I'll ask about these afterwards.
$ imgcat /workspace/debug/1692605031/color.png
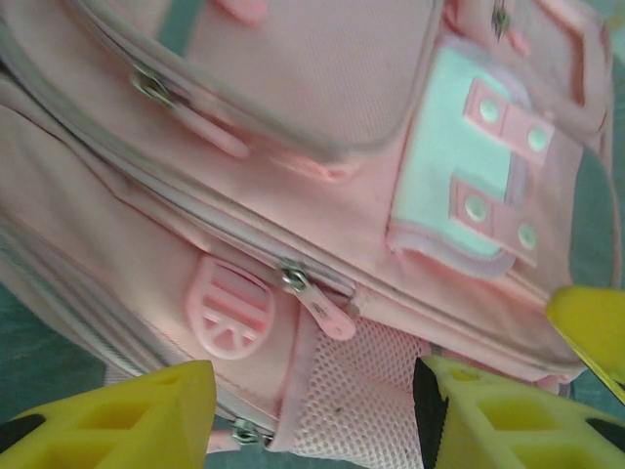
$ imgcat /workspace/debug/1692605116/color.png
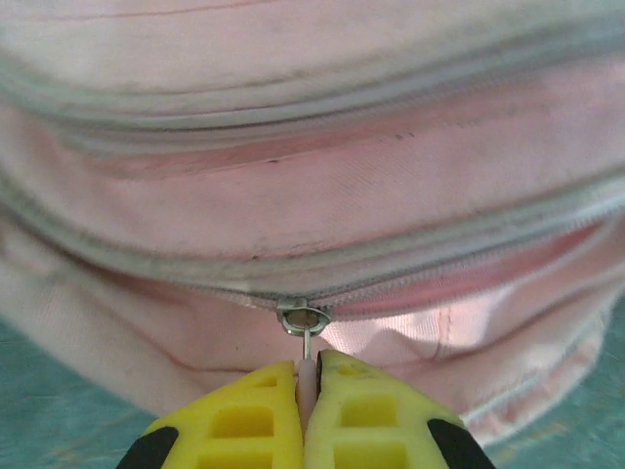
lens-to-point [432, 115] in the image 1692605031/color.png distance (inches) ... 7
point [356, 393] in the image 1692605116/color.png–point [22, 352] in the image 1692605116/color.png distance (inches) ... 6
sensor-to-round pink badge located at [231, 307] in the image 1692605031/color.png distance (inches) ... 5
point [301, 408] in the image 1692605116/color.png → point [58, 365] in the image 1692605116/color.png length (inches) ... 5
